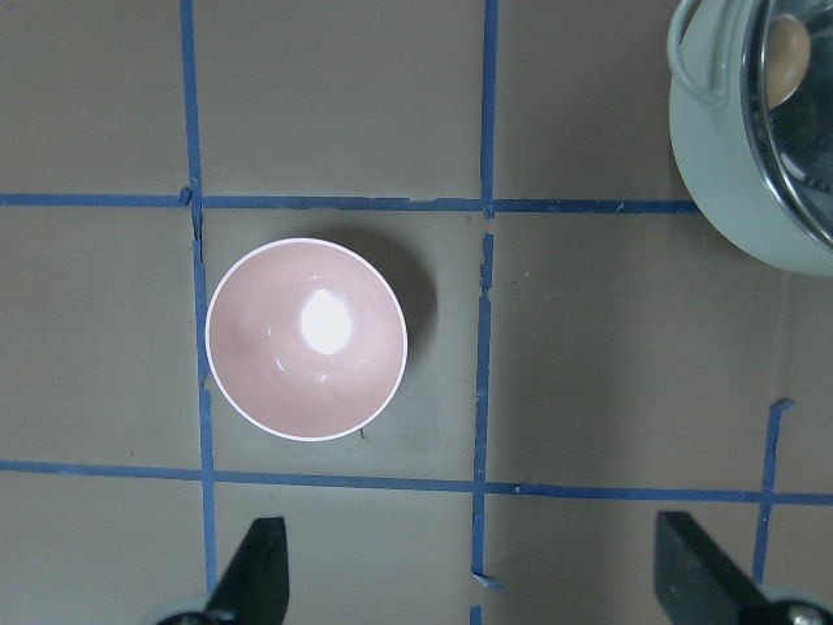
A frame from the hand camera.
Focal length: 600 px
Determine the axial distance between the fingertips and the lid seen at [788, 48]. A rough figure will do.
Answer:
Still 24 centimeters.
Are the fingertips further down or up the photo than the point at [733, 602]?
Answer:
The fingertips are further up in the photo.
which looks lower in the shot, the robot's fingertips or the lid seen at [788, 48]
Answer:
The robot's fingertips are lower in the shot.
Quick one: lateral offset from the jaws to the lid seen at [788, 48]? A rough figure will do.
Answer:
It's 22 centimeters right.
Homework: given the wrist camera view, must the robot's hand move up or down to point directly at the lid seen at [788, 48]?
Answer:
Up from the camera's view.
